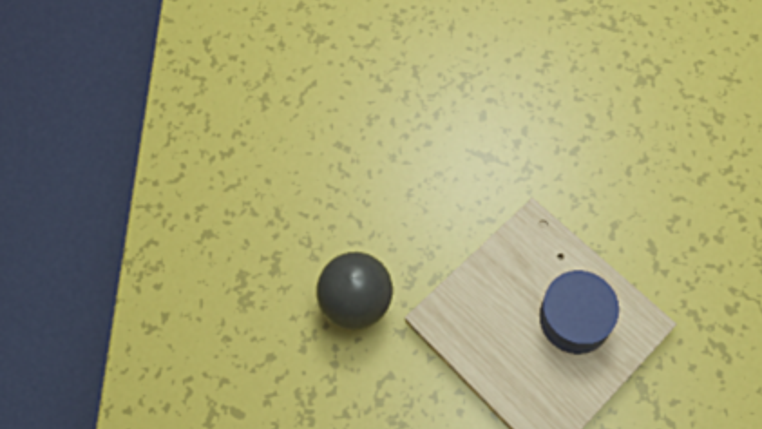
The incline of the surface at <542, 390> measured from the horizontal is 0 deg.
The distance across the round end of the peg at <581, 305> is 2.1 in.
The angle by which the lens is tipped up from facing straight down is 24 deg.
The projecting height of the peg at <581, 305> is 1.2 in.
